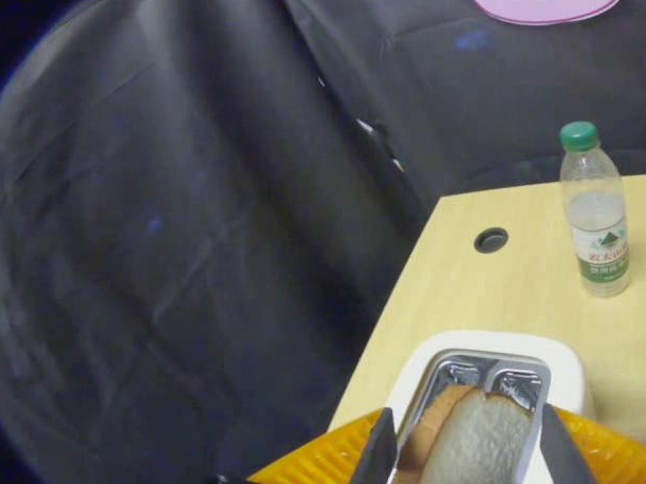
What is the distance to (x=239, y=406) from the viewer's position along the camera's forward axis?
1.890 ft

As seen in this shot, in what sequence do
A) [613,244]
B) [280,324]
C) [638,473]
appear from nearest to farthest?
[638,473], [613,244], [280,324]

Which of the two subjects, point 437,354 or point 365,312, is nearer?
point 437,354

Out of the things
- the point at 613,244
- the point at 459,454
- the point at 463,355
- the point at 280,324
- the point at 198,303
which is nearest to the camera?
the point at 459,454

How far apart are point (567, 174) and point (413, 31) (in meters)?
0.488

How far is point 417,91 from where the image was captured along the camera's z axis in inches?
24.11

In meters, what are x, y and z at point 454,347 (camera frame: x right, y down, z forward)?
(0.077, 0.075, 0.192)

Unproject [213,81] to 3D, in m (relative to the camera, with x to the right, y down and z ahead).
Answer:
(-0.234, -0.320, 0.543)

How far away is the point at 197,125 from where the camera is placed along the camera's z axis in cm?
53.9

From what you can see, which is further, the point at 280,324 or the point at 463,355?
the point at 280,324

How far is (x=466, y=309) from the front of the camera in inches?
16.37

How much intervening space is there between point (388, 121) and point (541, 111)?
0.983 feet

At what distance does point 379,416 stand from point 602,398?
0.855 feet

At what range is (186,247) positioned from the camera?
54.7 cm

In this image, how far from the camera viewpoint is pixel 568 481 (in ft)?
0.204

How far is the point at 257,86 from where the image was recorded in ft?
1.918

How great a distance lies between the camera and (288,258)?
637 millimetres

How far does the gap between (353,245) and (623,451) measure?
2.146 feet

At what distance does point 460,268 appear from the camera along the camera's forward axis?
48.7 centimetres

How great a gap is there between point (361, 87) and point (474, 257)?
44.4 cm

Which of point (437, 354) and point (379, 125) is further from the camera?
point (379, 125)

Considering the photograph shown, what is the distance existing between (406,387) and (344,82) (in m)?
0.648

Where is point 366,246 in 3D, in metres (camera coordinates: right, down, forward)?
(0.089, 0.011, 0.716)
